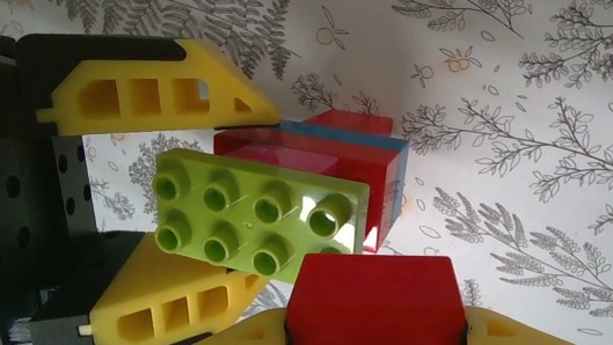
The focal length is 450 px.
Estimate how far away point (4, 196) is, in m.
0.130
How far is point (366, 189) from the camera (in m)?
0.124
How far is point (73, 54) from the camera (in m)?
0.117
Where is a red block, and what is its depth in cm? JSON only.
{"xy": [377, 323], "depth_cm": 8.0}
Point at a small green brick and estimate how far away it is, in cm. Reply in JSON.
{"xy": [232, 213], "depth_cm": 13.0}
